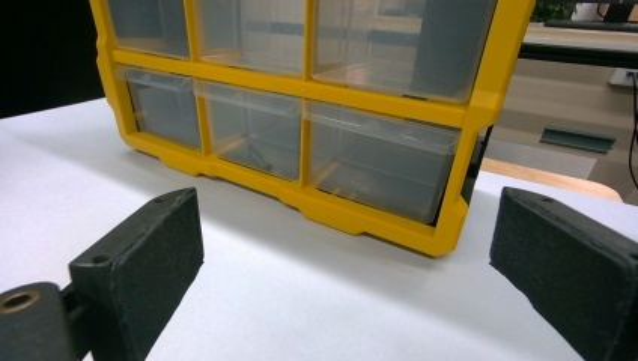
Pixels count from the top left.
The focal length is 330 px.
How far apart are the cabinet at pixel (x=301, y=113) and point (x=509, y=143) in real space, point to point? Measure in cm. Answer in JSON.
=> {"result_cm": 123.2}
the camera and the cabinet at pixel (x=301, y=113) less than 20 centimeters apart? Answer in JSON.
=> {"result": false}
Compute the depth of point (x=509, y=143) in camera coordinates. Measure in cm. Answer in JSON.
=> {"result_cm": 123.9}
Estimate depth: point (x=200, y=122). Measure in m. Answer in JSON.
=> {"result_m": 0.327}
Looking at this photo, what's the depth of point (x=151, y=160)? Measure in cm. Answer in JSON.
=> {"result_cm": 38.9}
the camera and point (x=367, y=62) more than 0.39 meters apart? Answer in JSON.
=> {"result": false}
